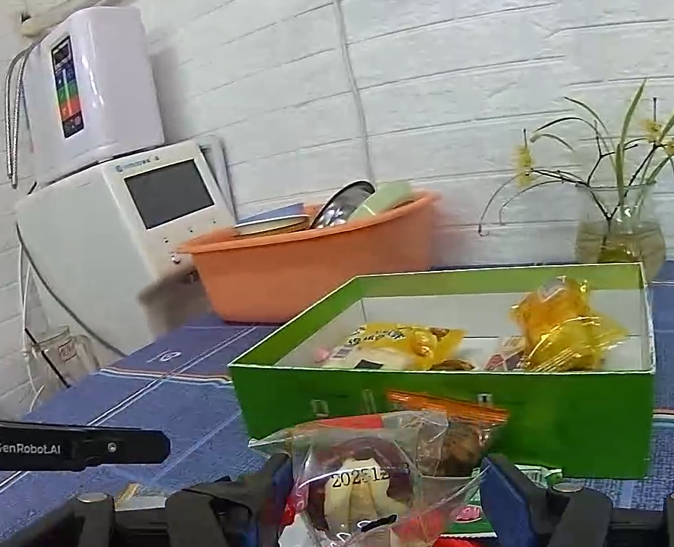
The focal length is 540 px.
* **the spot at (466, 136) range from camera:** 28.9 inches
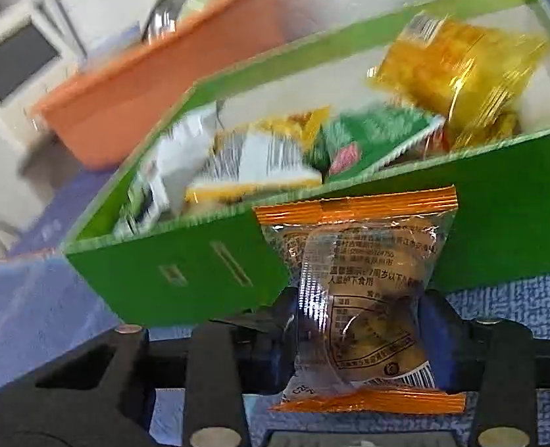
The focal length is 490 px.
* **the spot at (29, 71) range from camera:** 27.9 inches
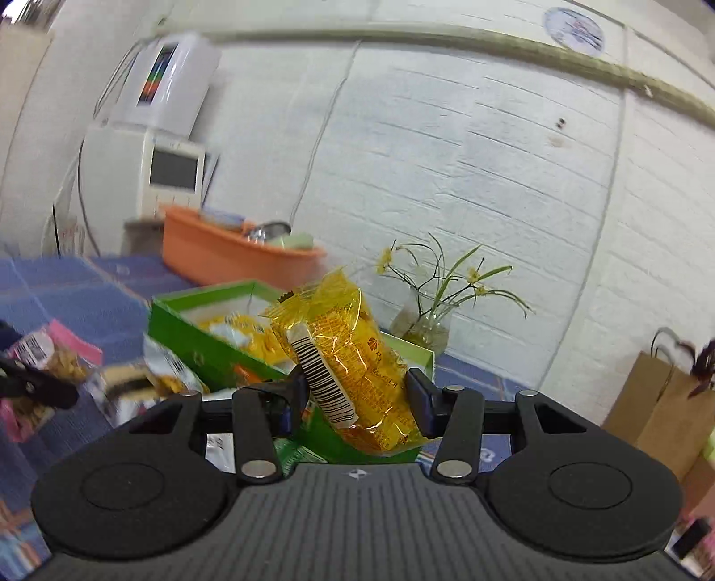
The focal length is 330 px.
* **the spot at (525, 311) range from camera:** 25.0 inches
